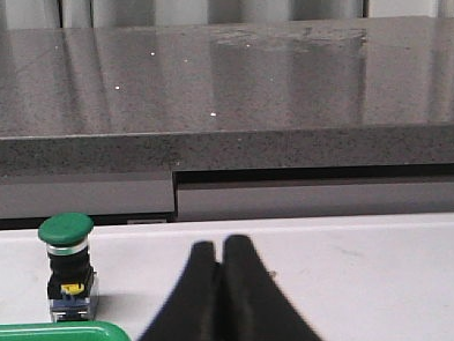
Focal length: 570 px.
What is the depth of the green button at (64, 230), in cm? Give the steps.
True span ≈ 3.8 cm
Edge pixels: (38, 230), (90, 230)
Span in the image = 90 - 38 = 52 px
Distance = focal length · true span / span in the image = 570 · 3.8 / 52 = 41.7 cm
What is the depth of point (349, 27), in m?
1.029
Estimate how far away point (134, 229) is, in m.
0.559
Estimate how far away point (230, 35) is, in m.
0.994
